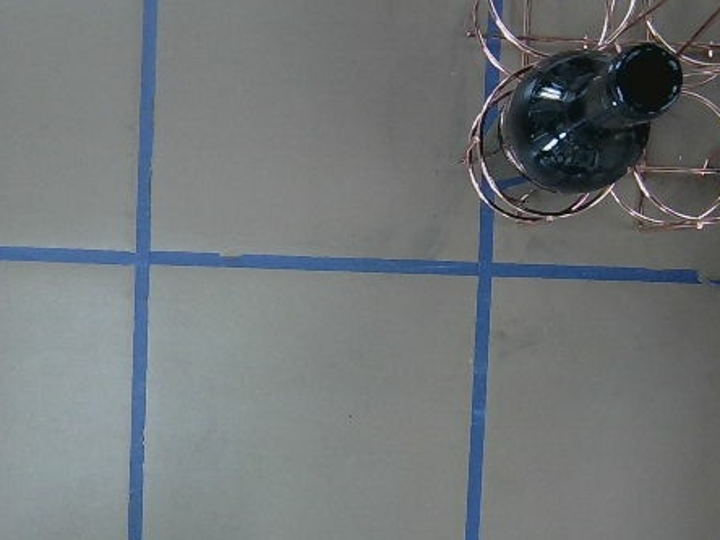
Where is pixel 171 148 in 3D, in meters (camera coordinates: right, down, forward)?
(-0.133, -0.086, 0.545)

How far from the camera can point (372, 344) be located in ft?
1.772

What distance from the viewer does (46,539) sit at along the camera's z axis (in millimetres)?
554

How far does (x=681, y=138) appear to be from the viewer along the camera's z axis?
52.4cm

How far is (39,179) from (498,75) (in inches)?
13.11

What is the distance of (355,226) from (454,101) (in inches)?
4.43

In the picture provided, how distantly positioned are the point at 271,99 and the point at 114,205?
0.441 ft

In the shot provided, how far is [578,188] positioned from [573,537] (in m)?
0.283

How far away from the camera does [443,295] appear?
1.762 feet

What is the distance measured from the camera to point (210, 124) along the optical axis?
1.784ft

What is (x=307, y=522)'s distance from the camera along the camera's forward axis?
1.785 ft

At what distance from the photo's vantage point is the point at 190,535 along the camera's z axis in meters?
0.549

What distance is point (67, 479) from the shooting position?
55.3 centimetres

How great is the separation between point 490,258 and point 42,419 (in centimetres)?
34.2

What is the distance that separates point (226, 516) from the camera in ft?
1.795

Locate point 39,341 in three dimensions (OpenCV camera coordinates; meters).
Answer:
(-0.229, 0.051, 0.552)

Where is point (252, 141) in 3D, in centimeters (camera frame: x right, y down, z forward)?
(-7.6, -9.0, 54.2)

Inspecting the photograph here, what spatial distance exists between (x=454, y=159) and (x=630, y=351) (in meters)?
0.186
